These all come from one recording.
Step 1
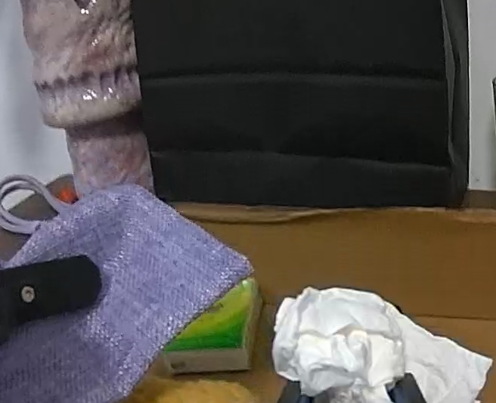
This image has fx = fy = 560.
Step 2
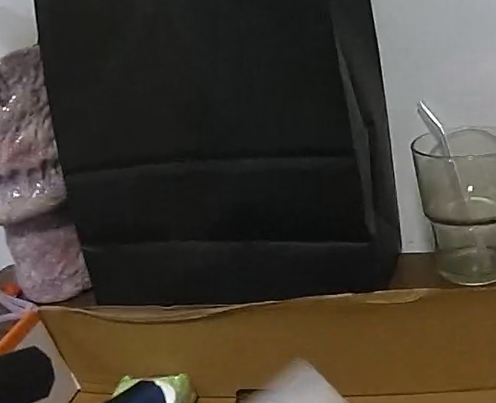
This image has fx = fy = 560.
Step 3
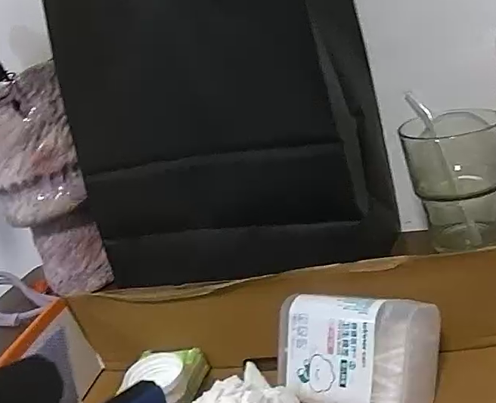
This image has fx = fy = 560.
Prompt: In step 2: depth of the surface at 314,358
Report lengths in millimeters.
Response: The distance between the camera and the surface at 314,358 comes out to 309 mm.

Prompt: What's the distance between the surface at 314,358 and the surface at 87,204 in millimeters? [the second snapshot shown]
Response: The distance separating the surface at 314,358 and the surface at 87,204 is roughly 243 mm.

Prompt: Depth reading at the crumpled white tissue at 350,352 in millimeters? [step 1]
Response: The camera sees the crumpled white tissue at 350,352 at a depth of 125 mm.

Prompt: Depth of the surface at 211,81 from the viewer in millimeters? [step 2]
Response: Relative to the camera, the surface at 211,81 sits at a depth of 379 mm.

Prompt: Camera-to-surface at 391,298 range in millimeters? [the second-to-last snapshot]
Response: The depth of the surface at 391,298 is 282 mm.

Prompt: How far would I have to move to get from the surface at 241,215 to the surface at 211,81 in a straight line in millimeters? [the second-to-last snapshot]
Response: Going straight from the surface at 241,215 to the surface at 211,81 covers 98 mm.

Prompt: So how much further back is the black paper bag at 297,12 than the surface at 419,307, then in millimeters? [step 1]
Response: With the surface at 419,307 set to zero depth, the black paper bag at 297,12 sits at 60 mm.

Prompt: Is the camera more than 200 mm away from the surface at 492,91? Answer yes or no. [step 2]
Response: Yes

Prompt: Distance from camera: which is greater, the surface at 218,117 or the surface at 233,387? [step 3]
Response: From the camera's viewpoint, the farther of the surface at 218,117 and the surface at 233,387 is the surface at 218,117.

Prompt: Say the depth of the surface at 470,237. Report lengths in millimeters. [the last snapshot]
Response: The z-distance from the camera to the surface at 470,237 is 430 mm.

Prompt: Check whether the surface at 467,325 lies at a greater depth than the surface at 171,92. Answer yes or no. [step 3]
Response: No

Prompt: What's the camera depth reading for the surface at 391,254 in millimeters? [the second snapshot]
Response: The camera sees the surface at 391,254 at a depth of 414 mm.

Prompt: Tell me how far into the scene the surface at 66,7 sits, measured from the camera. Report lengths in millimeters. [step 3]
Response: As far as I can tell, the surface at 66,7 is 451 mm from the camera.

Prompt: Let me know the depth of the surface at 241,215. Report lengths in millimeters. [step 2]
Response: The surface at 241,215 sits 404 mm from the camera.

